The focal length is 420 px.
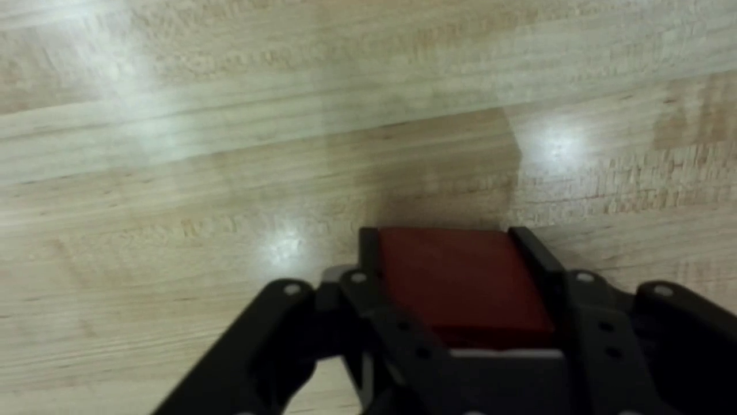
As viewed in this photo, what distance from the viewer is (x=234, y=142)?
6.18 inches

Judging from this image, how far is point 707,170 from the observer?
163 millimetres

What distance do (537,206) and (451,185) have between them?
3.6 cm

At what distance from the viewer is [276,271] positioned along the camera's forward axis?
0.599ft

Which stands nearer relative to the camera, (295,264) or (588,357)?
(588,357)

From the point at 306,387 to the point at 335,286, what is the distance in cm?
11.5

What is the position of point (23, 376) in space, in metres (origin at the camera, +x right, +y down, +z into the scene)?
(-0.171, 0.084, 0.210)

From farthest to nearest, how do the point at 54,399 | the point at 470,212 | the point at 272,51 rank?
the point at 54,399, the point at 470,212, the point at 272,51

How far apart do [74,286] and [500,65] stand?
0.649ft

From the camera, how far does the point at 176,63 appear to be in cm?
14.5

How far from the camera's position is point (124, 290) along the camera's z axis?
0.19 metres

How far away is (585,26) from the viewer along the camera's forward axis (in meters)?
0.14

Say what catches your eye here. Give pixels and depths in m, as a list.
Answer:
- red block (460, 279): 0.137 m

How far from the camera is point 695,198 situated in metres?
0.17

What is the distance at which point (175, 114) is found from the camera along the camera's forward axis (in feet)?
0.50

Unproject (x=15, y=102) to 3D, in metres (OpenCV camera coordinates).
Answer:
(-0.126, -0.037, 0.151)

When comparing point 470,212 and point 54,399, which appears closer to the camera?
point 470,212

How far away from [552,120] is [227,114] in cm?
11.8
